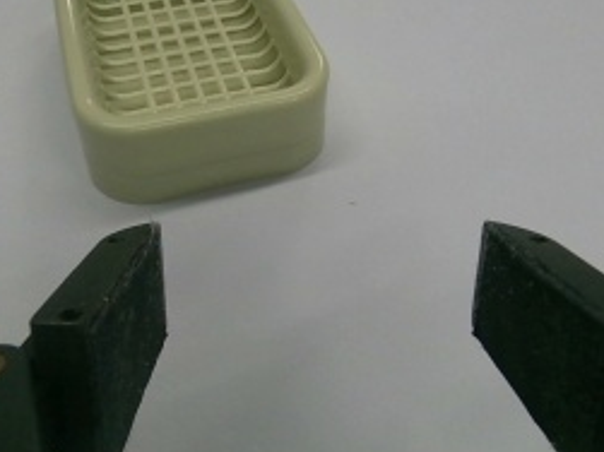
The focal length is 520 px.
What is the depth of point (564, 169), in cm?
19.3
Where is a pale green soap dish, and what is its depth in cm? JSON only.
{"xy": [198, 66], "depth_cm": 20.0}
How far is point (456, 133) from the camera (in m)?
0.203
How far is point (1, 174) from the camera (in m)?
0.185
